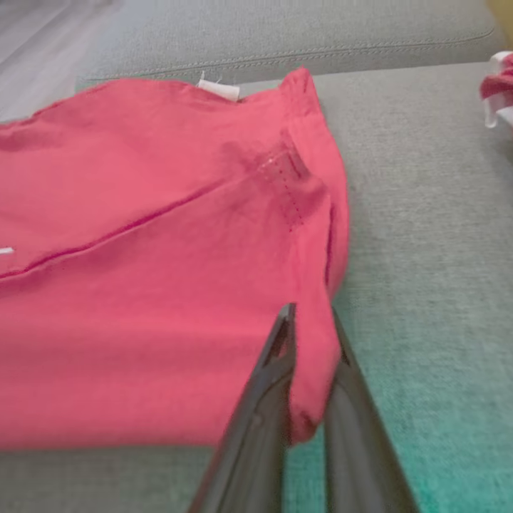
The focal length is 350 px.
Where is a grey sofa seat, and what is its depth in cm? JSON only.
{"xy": [243, 41], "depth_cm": 39.4}
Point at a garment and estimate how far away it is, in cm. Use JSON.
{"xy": [117, 225], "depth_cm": 14.5}
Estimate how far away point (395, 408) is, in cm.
10.8
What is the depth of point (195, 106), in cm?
21.5
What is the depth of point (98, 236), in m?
0.142
